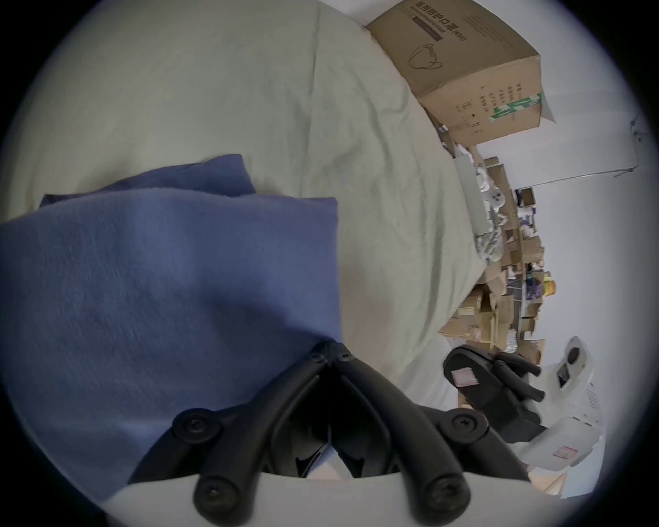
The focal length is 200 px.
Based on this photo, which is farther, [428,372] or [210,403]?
[428,372]

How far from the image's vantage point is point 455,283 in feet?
1.127

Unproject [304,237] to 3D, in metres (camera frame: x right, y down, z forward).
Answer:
(-0.016, -0.017, 0.122)

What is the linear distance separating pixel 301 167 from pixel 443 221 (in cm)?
30.4

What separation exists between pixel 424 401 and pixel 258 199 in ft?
1.008

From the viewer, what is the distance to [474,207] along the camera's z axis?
1.723 feet

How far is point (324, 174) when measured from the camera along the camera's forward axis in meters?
0.159

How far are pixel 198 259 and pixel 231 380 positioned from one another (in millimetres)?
73

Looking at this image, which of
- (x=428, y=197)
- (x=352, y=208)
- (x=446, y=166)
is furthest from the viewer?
(x=446, y=166)

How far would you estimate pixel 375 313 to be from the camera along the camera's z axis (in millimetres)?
185

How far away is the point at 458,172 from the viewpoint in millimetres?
529

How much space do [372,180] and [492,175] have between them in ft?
5.094

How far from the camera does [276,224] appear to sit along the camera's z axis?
11.1cm

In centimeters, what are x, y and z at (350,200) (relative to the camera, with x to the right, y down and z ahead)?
(2.0, -6.0, 17.6)

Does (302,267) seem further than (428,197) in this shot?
No

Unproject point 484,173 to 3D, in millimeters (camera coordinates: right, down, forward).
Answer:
(560, -332, 512)

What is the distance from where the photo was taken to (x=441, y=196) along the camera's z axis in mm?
346

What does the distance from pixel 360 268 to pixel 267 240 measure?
95 millimetres

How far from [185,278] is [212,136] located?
99mm

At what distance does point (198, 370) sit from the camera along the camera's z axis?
3.25 inches

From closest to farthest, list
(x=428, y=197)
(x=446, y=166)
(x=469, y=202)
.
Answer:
(x=428, y=197)
(x=446, y=166)
(x=469, y=202)

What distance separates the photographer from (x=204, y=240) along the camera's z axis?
0.088 meters

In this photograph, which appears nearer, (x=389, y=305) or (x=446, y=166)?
(x=389, y=305)
